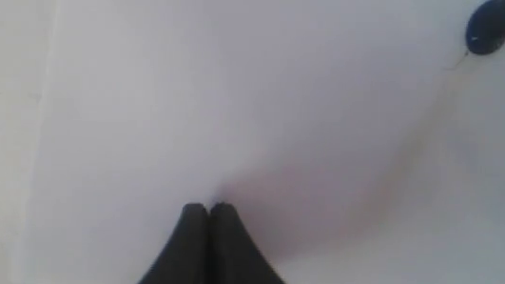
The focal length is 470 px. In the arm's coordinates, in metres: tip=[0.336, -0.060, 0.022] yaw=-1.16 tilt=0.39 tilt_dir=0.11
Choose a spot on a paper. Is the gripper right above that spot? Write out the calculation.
Paper: at (253, 56)
Going straight down, the gripper lands at: (204, 230)
Error right in the image: about 0.013 m
Error up in the image: about 0.048 m
Image right, in the arm's axes = (cos(yaw), sin(yaw)) = (cos(-1.16), sin(-1.16)) = (0.399, -0.917)
Image up, in the arm's axes = (-sin(yaw), cos(yaw)) = (0.917, 0.399)
Move = error right * image right + error up * image up = 0.013 * (0.399, -0.917) + 0.048 * (0.917, 0.399) = (0.049, 0.007) m
Goal = tip + move = (0.336, -0.060) + (0.049, 0.007) = (0.385, -0.053) m
Length of the move = sqrt(0.049^2 + 0.007^2) = 0.049 m
Lined up (within 0.02 m)? 0.049 >= 0.02, so no
